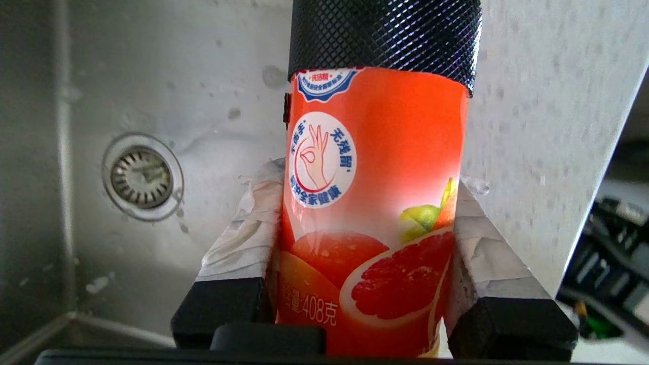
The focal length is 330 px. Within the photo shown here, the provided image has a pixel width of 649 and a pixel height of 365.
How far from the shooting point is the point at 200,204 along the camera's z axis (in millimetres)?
423

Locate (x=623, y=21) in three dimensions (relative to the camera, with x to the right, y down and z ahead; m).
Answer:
(0.130, -0.072, 0.144)

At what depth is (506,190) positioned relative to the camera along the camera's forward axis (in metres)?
0.167

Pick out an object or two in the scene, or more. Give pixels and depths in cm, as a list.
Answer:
- bottle (372, 203): 8.9 cm

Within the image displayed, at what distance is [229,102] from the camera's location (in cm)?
39.2

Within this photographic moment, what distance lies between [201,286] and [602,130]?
17.9 cm

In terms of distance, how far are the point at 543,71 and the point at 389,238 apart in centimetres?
12.6

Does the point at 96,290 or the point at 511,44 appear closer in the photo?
the point at 511,44

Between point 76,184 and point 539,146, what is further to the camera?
point 76,184

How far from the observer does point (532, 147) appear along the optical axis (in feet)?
0.527

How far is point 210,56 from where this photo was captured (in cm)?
38.5

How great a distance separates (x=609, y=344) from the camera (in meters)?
0.745

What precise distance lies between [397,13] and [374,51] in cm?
1.1

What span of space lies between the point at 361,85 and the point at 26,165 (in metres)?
0.475

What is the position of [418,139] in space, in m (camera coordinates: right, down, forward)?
(0.025, -0.012, 0.088)

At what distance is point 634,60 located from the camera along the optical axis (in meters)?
0.142

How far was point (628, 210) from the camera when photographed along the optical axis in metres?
0.731

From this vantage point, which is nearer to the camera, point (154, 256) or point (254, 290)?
point (254, 290)
